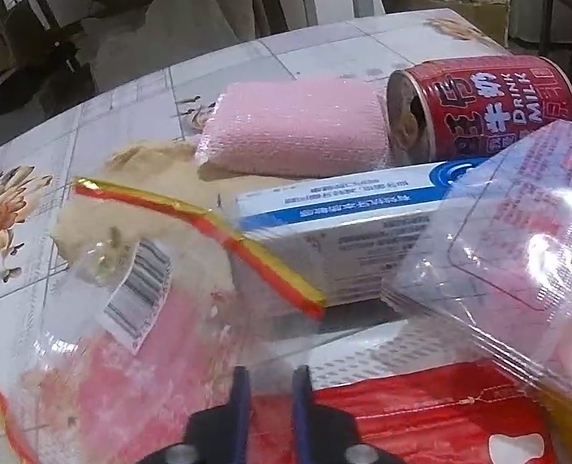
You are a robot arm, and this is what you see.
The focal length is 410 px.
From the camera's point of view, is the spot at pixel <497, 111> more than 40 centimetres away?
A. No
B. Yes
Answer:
A.
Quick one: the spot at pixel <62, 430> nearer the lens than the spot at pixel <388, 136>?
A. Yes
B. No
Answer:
A.
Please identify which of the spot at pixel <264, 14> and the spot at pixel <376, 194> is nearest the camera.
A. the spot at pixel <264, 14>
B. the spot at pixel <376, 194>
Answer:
B.
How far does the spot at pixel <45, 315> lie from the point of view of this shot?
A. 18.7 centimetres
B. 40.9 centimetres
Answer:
A.
